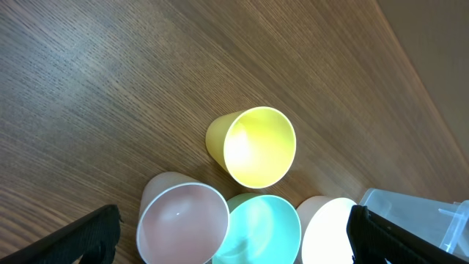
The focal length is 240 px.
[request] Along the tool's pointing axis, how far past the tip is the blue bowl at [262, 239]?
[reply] Around 15.8 centimetres forward.
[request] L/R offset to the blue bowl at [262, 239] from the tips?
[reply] Looks like 3.9 centimetres to the right.
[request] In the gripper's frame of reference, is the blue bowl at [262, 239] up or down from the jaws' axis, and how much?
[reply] The TCP, moving up or down in the gripper's own frame to center on the blue bowl at [262, 239], needs to go 20.4 centimetres down.
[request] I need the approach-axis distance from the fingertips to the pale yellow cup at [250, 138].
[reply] The pale yellow cup at [250, 138] is 18.5 centimetres ahead.
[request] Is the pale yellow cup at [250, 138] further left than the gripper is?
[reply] Nope
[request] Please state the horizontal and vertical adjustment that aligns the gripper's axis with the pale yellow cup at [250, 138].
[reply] To center the pale yellow cup at [250, 138] on the tool axis, the gripper moves 1.9 centimetres to the right and 6.2 centimetres down.
